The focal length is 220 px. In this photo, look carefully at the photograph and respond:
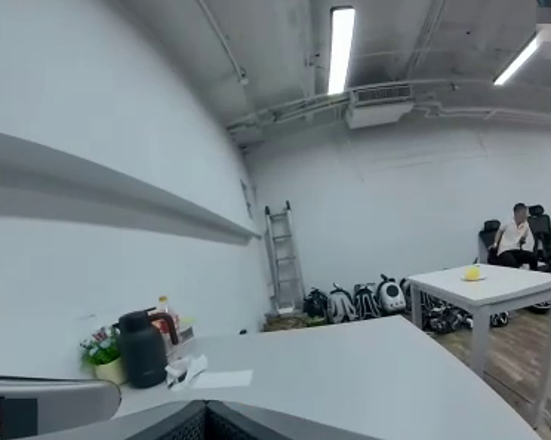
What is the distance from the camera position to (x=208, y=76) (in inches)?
89.53

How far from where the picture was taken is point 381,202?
3.369 m

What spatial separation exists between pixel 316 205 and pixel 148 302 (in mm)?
2987

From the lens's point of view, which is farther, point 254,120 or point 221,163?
point 254,120

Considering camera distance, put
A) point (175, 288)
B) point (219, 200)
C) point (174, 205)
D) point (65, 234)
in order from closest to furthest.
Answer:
point (65, 234), point (175, 288), point (174, 205), point (219, 200)

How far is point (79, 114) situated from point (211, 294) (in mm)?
1252

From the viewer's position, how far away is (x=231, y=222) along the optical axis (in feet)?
6.515

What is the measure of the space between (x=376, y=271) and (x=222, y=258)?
7.628 ft

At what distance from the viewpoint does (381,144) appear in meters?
3.546

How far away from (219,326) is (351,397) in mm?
1277

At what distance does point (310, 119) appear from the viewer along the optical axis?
11.831ft

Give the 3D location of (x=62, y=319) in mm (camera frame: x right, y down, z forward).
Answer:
(-579, 245, 399)

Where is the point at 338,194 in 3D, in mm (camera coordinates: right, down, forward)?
(918, -379, 3486)

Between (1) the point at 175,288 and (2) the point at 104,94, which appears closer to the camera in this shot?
(2) the point at 104,94

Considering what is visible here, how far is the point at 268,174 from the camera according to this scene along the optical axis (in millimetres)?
3735

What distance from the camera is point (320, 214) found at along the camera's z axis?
346.9 cm

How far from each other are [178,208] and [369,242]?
2803 mm

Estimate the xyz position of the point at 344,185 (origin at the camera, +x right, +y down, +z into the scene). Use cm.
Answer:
(101.0, -51.2, 350.4)

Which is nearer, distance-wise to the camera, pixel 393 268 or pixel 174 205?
pixel 174 205

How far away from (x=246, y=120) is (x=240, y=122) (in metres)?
0.080

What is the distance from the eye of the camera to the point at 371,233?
3301 mm

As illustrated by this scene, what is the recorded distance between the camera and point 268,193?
12.038 ft

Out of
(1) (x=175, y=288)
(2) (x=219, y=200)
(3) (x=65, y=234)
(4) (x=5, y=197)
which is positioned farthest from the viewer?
(2) (x=219, y=200)
